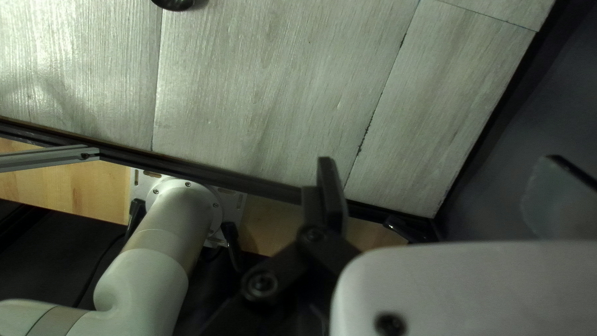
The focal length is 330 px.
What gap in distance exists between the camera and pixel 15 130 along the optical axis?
488 millimetres

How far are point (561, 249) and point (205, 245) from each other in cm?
57.8

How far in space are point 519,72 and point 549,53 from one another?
0.292 feet

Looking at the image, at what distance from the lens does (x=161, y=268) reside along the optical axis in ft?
1.254

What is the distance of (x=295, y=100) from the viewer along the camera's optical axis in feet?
1.552

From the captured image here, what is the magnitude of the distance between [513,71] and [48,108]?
0.654 metres

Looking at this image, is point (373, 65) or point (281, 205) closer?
point (373, 65)

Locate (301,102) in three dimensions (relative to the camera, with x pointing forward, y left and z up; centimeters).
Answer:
(47.4, -1.0, 9.0)

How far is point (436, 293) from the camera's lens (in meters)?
0.073

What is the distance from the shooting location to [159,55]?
448 millimetres

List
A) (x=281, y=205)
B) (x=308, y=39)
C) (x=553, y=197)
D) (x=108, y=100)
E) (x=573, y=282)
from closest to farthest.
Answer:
1. (x=573, y=282)
2. (x=553, y=197)
3. (x=308, y=39)
4. (x=108, y=100)
5. (x=281, y=205)

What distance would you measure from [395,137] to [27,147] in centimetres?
54.8

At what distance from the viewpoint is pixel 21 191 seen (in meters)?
0.558

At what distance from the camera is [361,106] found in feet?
1.559

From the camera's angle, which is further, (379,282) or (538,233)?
(538,233)

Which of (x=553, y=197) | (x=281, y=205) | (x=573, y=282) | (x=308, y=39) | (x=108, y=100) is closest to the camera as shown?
(x=573, y=282)

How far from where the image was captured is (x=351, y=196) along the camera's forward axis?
1.789 feet

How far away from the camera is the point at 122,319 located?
1.045 feet

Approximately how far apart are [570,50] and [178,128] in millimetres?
568

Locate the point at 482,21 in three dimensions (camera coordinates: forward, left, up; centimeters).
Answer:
(42.0, -23.7, 18.1)

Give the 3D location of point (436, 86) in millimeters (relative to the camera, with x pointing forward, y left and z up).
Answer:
(460, -195, 108)

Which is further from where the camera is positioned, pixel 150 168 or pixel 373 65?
pixel 150 168

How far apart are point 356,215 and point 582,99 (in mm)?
338
